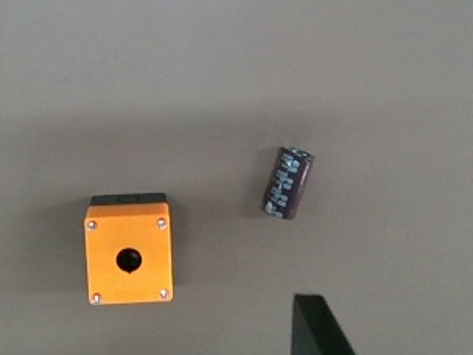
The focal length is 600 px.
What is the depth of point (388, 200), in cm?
57.5
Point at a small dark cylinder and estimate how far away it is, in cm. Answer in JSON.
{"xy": [290, 181], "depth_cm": 54.3}
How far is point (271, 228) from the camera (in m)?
0.58
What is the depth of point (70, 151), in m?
0.56
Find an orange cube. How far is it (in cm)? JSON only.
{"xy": [128, 253], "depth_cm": 52.0}
